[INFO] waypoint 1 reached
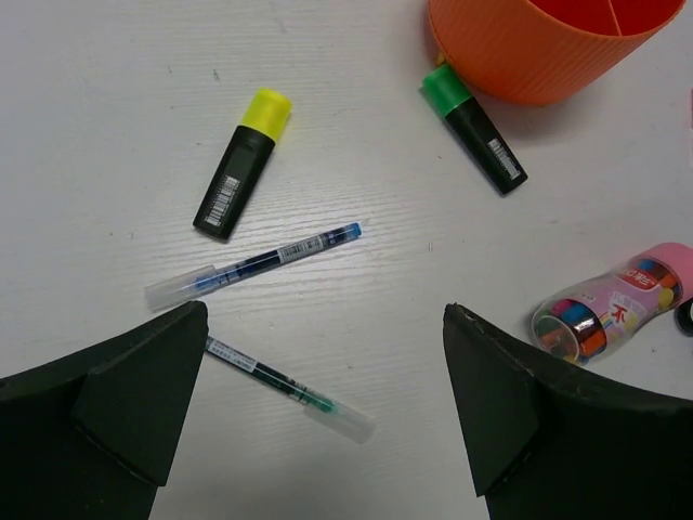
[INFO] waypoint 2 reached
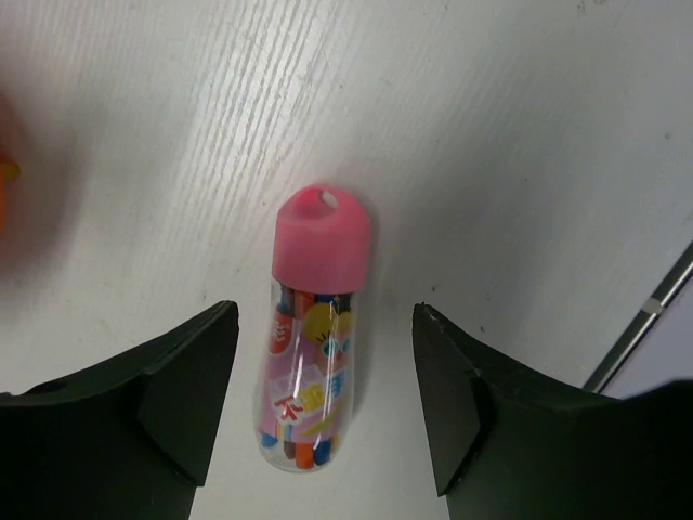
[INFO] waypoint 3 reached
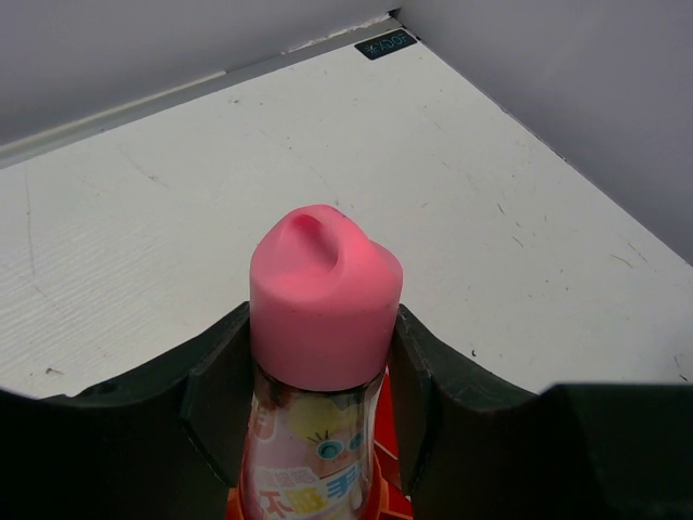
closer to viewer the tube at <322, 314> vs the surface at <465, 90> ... the tube at <322, 314>
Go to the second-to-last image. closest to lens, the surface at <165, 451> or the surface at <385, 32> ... the surface at <165, 451>
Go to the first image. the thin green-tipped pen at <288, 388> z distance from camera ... 0.263 metres
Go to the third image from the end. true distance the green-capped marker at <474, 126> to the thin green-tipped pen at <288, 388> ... 0.225 metres
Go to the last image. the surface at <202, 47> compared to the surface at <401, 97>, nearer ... the surface at <202, 47>
